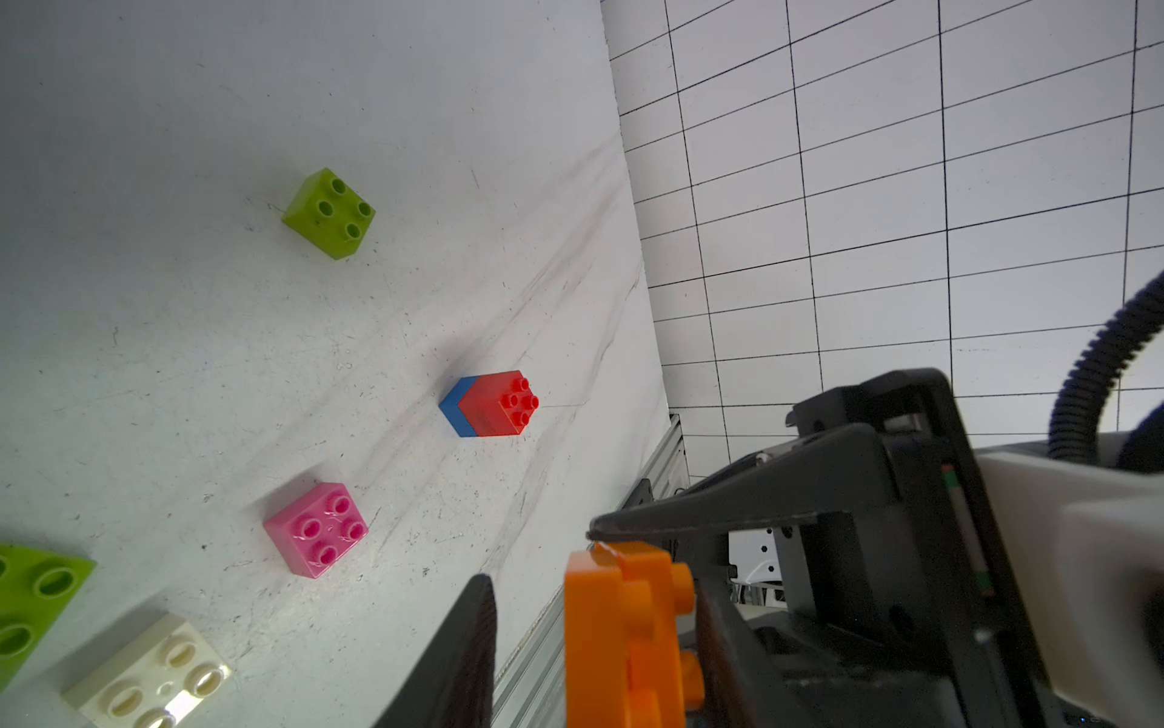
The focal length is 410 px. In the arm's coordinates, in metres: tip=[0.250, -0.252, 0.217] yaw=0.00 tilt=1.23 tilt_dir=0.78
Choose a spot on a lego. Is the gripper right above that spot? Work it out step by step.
Lego: at (329, 213)
Spot straight below the gripper: (200, 543)
Offset right in the image ≈ 0.016 m
Offset up in the image ≈ 0.156 m
Image right, in the arm's axes = (cos(yaw), sin(yaw)) = (cos(0.00), sin(0.00)) = (1.000, 0.000)
Image up, in the arm's axes = (-sin(yaw), cos(yaw)) = (0.000, 1.000)
Move = offset right * image right + offset up * image up = 0.016 * (1.000, 0.000) + 0.156 * (0.000, 1.000) = (0.016, 0.156) m
New position = tip + move = (0.250, -0.252) + (0.016, 0.156) = (0.266, -0.096) m
Length of the move = sqrt(0.016^2 + 0.156^2) = 0.157 m
Lined up (within 0.02 m)? 0.157 >= 0.02, so no
